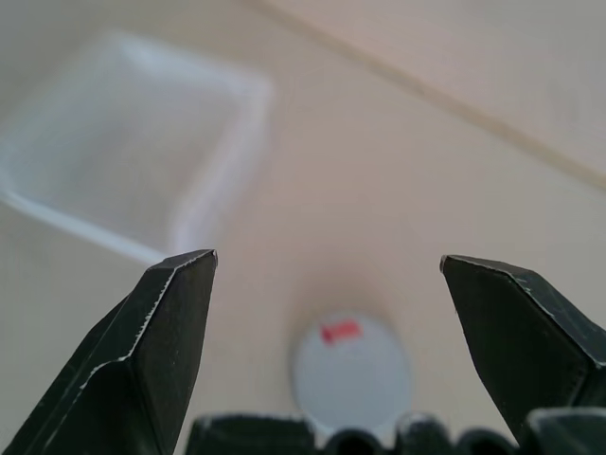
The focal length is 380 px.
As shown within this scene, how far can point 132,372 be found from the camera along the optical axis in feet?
0.194

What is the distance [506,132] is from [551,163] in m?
0.038

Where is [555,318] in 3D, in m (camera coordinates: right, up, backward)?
(0.044, -0.016, -0.064)

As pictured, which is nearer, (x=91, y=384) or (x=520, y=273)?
(x=91, y=384)

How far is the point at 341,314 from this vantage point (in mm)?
195

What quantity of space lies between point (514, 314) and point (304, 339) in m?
0.128

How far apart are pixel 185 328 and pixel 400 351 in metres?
0.134

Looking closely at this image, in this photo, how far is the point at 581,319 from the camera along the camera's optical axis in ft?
0.212

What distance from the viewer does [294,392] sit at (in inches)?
6.97

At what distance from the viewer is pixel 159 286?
72 mm

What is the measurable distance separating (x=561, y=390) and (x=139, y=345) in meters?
0.070

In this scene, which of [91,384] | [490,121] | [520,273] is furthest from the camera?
[490,121]

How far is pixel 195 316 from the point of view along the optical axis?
0.281 ft

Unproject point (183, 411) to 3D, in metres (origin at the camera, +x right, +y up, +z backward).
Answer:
(-0.024, -0.038, -0.078)

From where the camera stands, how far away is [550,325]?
64 mm

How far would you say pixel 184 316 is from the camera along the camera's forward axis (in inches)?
3.07

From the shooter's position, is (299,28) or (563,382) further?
(299,28)

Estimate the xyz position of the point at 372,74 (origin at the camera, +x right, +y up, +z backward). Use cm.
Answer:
(6.1, 12.6, -30.7)

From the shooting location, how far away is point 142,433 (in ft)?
0.207

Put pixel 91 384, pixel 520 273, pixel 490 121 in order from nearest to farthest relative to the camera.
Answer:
1. pixel 91 384
2. pixel 520 273
3. pixel 490 121

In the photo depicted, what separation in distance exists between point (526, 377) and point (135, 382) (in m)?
0.070

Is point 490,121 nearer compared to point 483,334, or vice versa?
point 483,334
